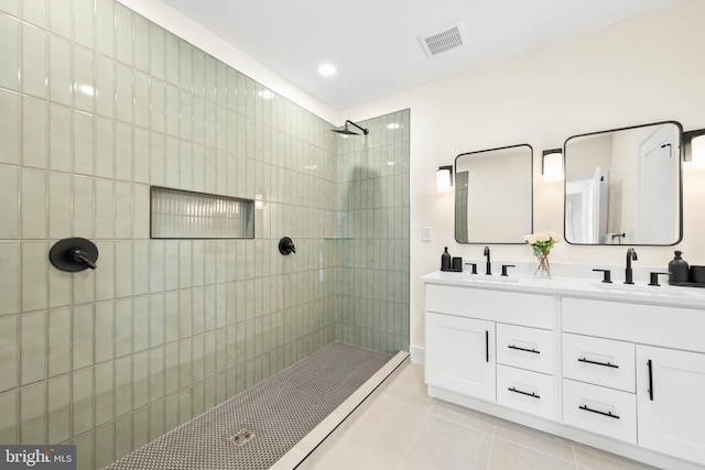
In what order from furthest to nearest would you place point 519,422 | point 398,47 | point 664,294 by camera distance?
point 398,47 > point 519,422 > point 664,294

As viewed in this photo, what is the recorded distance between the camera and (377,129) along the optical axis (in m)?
2.82

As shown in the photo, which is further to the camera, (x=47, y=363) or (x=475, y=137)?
(x=475, y=137)

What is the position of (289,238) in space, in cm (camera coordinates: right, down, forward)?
(-56, 3, 243)

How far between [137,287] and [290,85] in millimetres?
1987

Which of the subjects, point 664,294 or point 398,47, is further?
point 398,47

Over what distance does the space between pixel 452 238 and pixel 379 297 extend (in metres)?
0.93

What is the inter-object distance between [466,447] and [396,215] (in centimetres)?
182

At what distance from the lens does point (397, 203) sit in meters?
2.70

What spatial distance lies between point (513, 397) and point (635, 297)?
849mm

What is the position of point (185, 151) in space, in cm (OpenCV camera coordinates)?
(-103, -52, 171)

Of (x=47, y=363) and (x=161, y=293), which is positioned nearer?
(x=47, y=363)

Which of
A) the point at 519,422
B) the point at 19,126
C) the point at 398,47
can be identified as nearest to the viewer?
the point at 19,126

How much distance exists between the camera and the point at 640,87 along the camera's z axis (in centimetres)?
176

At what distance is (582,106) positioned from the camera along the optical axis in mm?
1929

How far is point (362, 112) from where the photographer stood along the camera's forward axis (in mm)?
2918

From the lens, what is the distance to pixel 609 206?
1.85 metres

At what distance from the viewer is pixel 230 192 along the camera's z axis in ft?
6.47

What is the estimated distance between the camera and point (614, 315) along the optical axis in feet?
4.69

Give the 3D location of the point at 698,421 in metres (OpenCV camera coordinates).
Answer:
(1.57, 0.84, 1.25)

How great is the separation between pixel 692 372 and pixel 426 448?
129cm

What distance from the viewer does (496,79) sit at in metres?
2.23

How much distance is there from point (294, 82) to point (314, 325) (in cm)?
229
